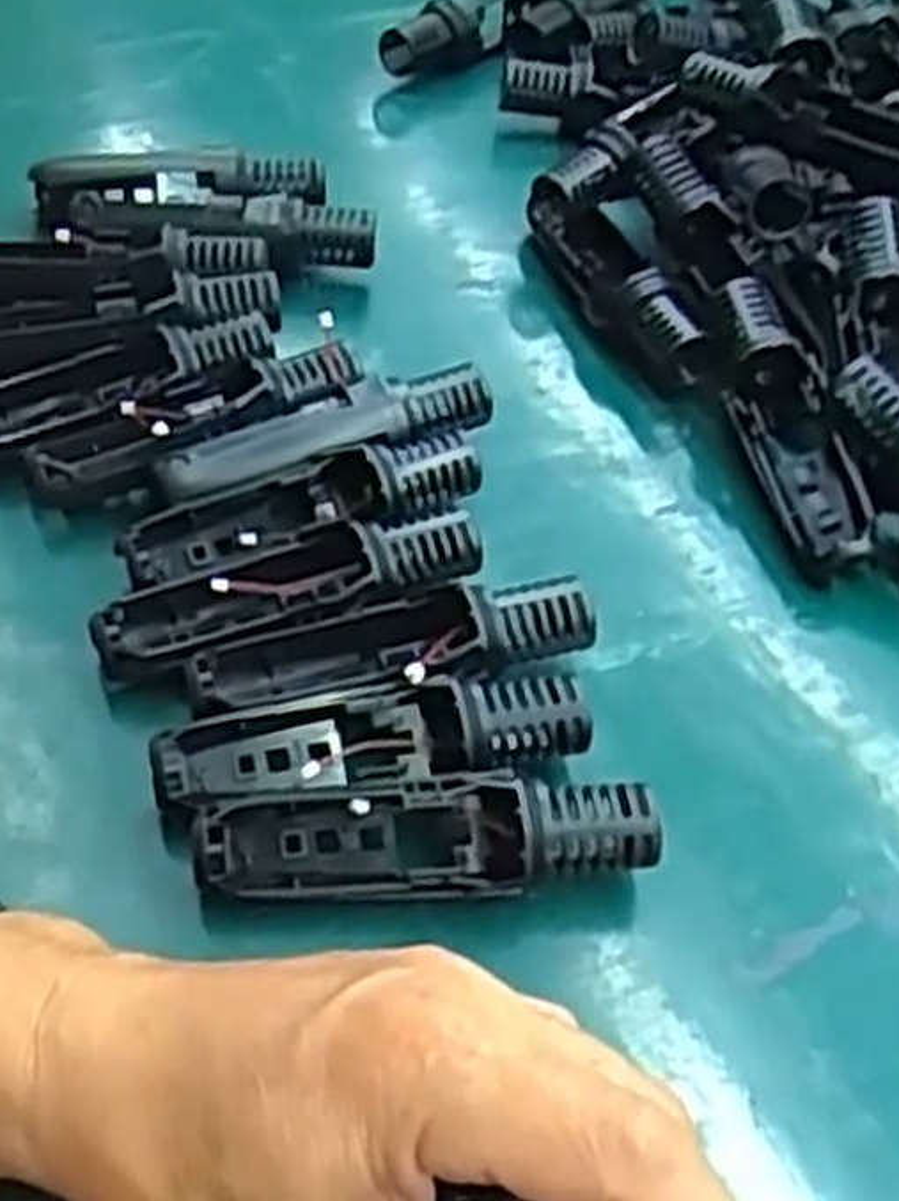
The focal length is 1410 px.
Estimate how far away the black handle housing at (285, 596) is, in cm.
43.6
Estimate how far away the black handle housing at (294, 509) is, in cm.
46.0
